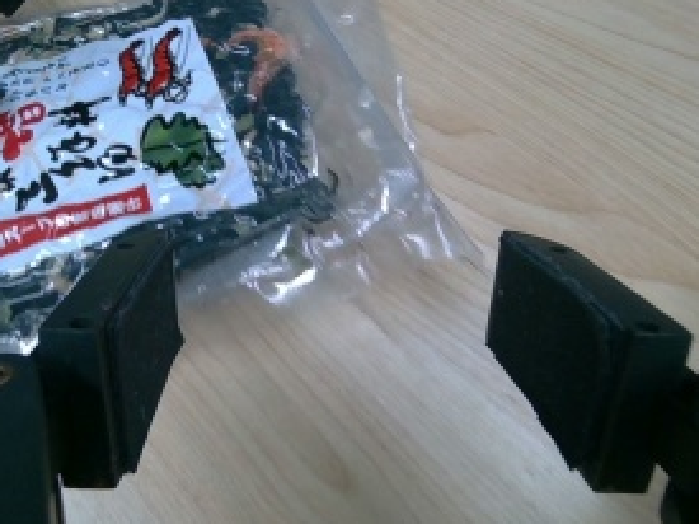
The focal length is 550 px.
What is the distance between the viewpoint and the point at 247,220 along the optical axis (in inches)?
7.12

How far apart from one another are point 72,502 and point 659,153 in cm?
23.0

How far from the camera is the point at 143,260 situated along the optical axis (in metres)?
0.085

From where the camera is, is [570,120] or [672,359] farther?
[570,120]

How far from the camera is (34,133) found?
0.183 metres

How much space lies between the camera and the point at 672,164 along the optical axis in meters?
0.216

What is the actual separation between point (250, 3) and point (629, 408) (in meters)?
0.214

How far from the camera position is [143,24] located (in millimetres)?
217

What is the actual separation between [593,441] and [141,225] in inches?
5.55

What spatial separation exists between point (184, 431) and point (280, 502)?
34 millimetres

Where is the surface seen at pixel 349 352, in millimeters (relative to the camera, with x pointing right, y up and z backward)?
(-1, -28, -173)

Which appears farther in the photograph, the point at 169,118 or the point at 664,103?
the point at 664,103

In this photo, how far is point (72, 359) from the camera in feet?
0.215

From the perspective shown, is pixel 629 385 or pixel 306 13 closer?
pixel 629 385

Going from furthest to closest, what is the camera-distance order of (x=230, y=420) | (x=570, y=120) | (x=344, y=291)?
(x=570, y=120), (x=344, y=291), (x=230, y=420)

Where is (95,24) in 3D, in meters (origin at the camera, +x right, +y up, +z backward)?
(-0.106, 0.099, -0.217)

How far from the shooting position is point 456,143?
214 mm

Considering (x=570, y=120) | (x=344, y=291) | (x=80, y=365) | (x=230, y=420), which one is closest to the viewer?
(x=80, y=365)

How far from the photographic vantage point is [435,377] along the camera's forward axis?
17.2cm

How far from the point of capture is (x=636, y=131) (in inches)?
8.75

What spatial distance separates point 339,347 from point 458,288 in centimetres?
4.4

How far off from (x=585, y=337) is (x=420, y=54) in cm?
18.4

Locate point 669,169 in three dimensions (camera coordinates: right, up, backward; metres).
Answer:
(0.116, 0.034, -0.214)
